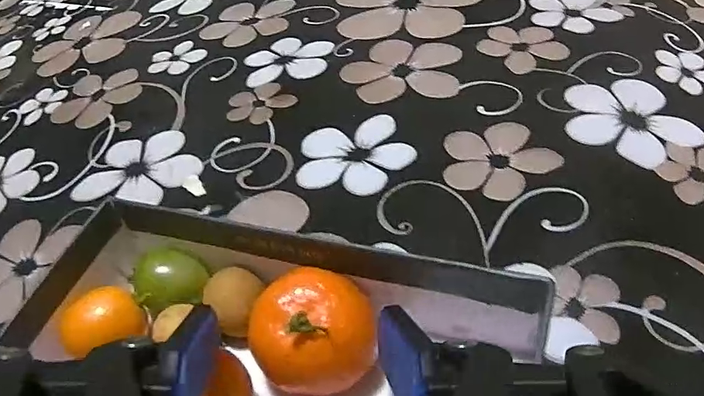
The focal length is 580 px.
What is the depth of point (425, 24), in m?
0.355
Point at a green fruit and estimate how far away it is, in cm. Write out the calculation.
Position in the image: (169, 277)
Edges: (133, 288), (206, 268)
Span in the image = √((206 − 133)² + (288 − 268)²) = 76 px
Physical span ≈ 3.0 cm
Distance from the camera = focal length × physical span / span in the image = 580 × 3.0 / 76 = 22.9 cm
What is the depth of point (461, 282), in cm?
16.7
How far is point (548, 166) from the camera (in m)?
0.243
